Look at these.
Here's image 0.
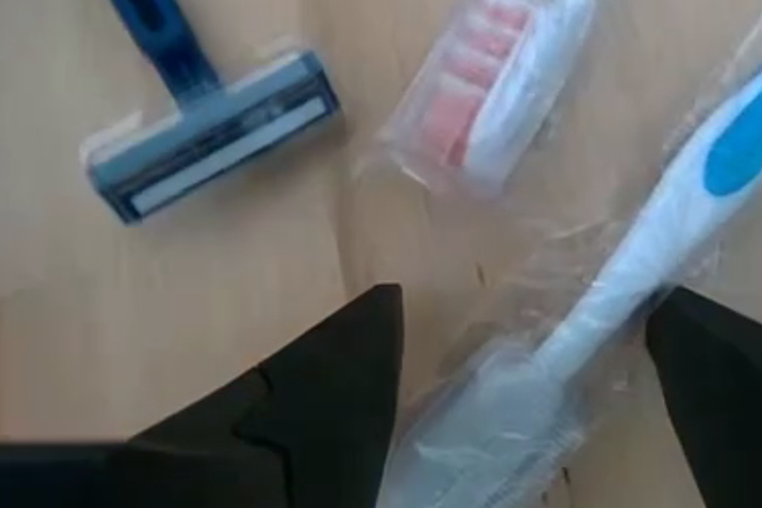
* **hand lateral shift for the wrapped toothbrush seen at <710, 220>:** right by 3 centimeters
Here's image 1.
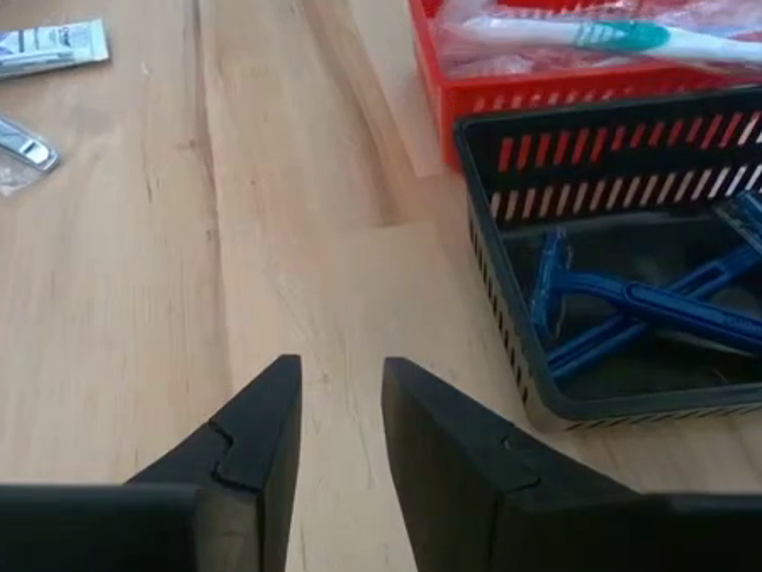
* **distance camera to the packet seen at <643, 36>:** 20 centimeters
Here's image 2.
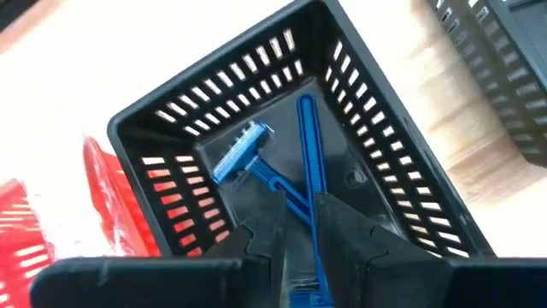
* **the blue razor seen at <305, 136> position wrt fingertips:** right by 1 centimeter, up by 2 centimeters, forward by 4 centimeters
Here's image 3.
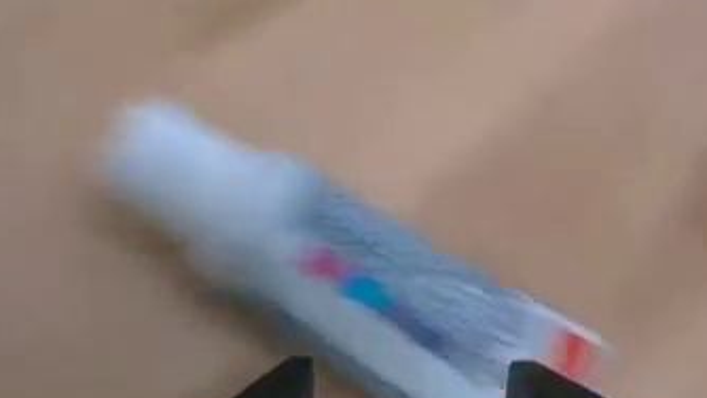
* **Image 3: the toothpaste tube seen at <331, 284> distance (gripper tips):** 2 centimeters
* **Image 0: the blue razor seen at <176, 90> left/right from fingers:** left by 6 centimeters
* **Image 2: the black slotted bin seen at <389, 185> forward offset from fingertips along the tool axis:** 3 centimeters
